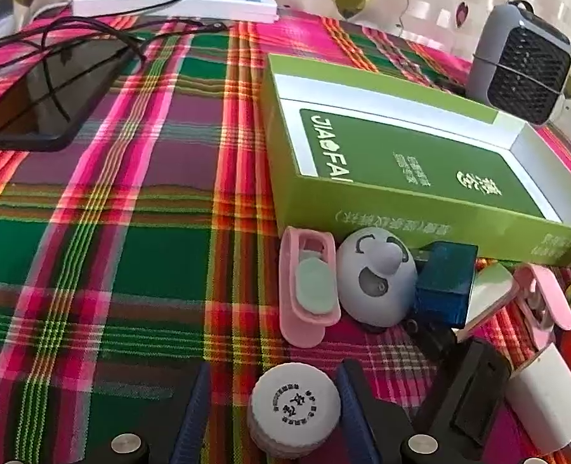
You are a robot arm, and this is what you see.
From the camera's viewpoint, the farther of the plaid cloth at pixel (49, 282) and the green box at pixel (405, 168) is the green box.
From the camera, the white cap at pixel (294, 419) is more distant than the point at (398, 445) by 28 millimetres.
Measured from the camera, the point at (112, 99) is 239 millimetres away.
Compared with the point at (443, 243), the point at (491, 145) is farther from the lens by 138 millimetres.
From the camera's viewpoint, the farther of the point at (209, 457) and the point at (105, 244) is the point at (105, 244).
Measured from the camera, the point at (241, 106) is 255 millimetres away.
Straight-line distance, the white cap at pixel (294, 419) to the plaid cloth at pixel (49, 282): 107 millimetres.
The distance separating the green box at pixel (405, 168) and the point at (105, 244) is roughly 181 millimetres.
